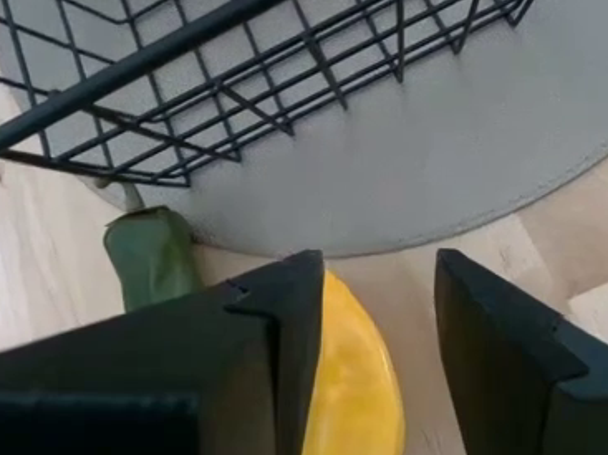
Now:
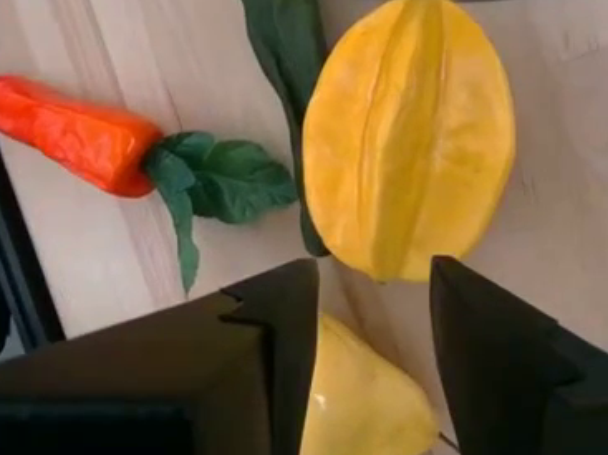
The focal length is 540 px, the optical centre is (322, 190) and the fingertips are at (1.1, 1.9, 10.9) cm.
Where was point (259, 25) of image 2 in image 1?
[135, 295]
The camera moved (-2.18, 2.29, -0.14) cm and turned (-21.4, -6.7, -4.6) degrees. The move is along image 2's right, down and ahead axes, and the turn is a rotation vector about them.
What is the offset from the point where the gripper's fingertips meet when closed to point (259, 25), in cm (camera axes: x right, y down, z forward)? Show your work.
In image 1: (135, 295)
Lens distortion: small
With the camera's turn undone = (135, 295) rotated by (21.4, 6.7, 4.6) degrees = (204, 78)
Disparity in x = 204 − 259 = -55 px
Pixels from centre = 204 − 322 = -118 px
Depth = (focal length × move right − pixels from centre × move ahead) ÷ disparity = (540 × (-2.18) − (-118) × (-0.14)) ÷ (-55) = (-1177.2 − 16.52) ÷ (-55) = -1193.72 ÷ (-55) = 21.7 cm
Right of the camera = (x − centre x) × depth ÷ focal length = (259 − 322) × 21.7 ÷ 540 = -2.5 cm
Down from the camera = (y − centre y) × depth ÷ focal length = (25 − 190) × 21.7 ÷ 540 = -6.6 cm
Offset = (right, down, depth) − fingertips = (-2.5, -6.6, 21.7) − (1.1, 1.9, 10.9) = (-3.6, -8.5, 10.8) cm
Between the fingers? no
